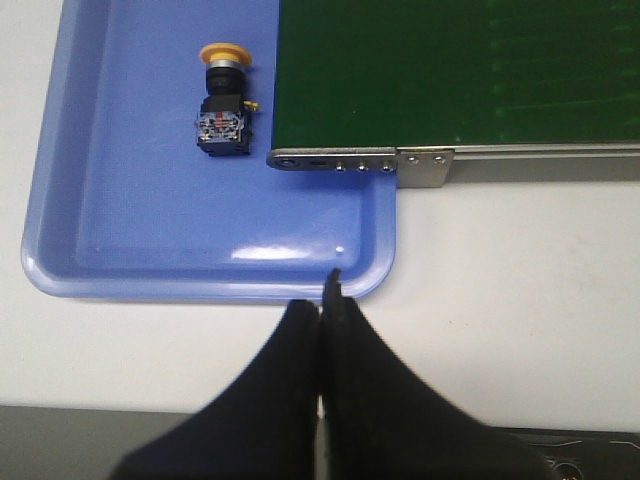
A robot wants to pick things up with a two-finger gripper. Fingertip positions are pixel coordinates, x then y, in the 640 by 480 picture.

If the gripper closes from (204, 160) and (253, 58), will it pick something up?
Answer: Yes

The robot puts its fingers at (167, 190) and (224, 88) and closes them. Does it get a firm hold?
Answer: No

